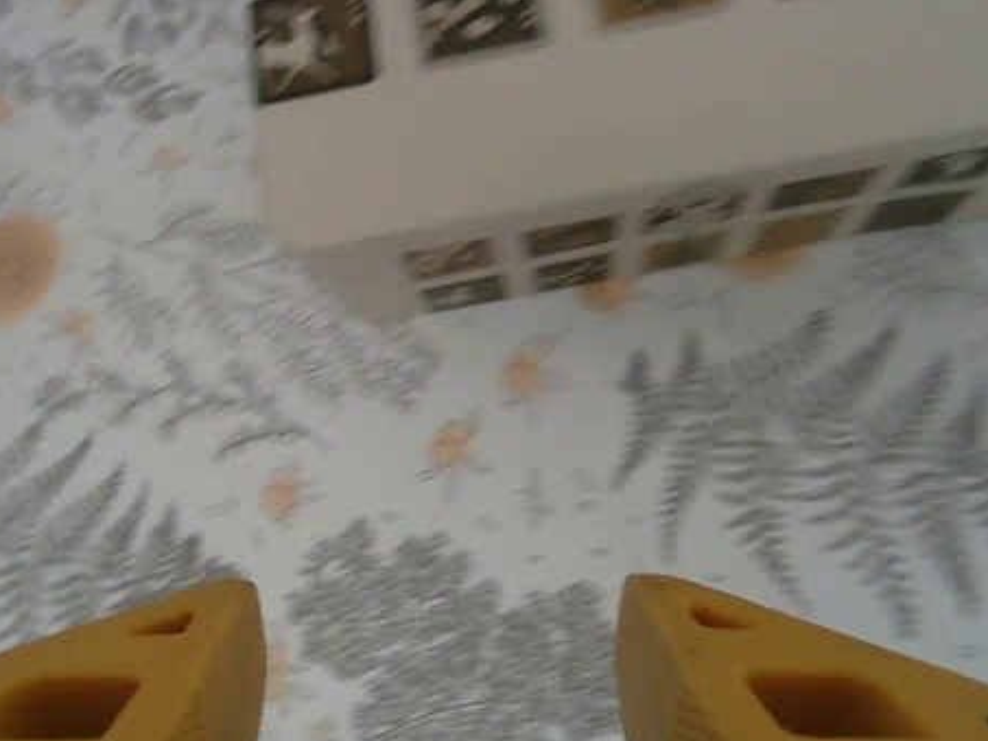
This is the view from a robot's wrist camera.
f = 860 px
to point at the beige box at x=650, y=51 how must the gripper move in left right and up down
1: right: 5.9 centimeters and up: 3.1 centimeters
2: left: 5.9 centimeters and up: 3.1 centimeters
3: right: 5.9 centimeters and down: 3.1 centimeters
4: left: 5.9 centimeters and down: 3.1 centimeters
1

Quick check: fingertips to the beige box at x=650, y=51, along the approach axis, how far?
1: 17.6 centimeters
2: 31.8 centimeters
1

